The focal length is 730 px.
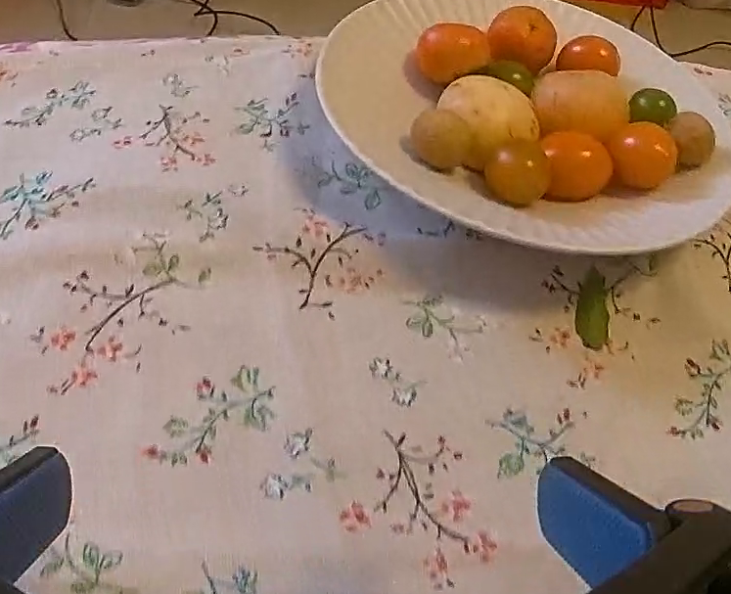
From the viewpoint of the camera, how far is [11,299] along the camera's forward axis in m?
0.279

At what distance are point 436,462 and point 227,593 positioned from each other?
8.8 centimetres

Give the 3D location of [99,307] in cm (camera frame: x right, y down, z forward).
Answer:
(-10.7, 0.4, 28.2)

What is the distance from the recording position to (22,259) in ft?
0.953

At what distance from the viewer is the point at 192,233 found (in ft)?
1.006

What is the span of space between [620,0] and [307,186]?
105.9cm

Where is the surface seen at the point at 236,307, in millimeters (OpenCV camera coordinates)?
(-52, 4, 292)

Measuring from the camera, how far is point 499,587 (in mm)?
229

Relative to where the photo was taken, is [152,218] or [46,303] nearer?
[46,303]

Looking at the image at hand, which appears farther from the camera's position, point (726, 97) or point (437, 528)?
point (726, 97)

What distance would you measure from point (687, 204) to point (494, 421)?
13.8 cm

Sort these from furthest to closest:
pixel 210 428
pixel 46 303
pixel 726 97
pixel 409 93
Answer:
1. pixel 726 97
2. pixel 409 93
3. pixel 46 303
4. pixel 210 428

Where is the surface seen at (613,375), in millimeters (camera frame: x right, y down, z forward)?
(103, 32, 289)

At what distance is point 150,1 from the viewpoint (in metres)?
1.047

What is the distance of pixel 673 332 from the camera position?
0.302 metres

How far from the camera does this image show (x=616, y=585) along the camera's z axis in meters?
0.077

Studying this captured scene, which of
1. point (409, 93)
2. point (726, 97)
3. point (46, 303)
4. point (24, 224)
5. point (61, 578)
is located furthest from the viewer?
point (726, 97)

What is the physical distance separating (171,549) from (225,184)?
6.52 inches

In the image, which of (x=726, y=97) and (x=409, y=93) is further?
(x=726, y=97)

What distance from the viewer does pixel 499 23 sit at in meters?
0.368

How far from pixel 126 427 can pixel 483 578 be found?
137 millimetres

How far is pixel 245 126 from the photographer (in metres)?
0.364

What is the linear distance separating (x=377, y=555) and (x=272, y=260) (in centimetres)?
13.1
